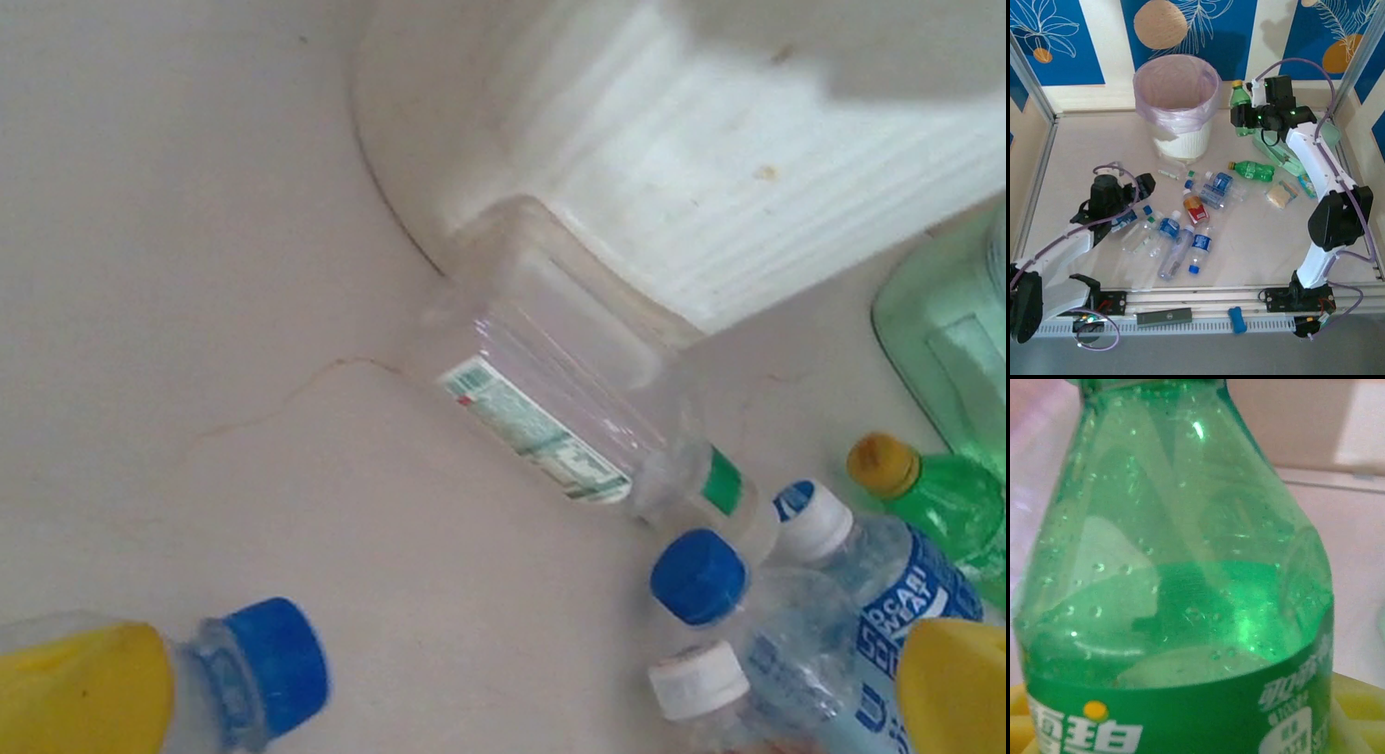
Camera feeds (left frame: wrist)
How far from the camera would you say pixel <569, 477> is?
25.6 centimeters
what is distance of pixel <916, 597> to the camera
28.6 centimeters
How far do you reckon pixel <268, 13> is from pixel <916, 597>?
35.7 centimeters
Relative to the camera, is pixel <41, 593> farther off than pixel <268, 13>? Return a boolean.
false
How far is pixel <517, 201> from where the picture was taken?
25.1 centimeters
